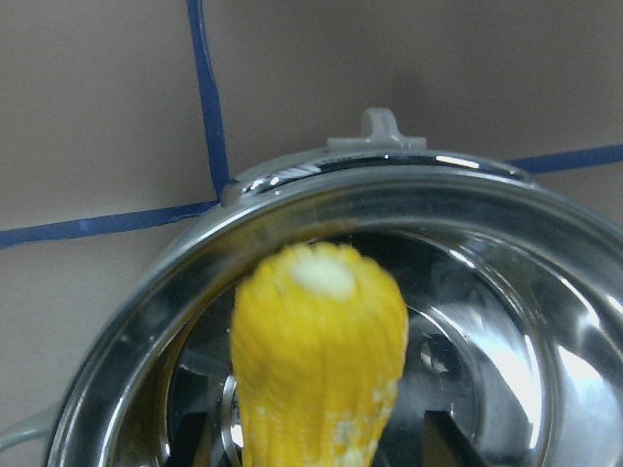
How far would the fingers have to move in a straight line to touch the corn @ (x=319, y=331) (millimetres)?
Distance is 33 mm.

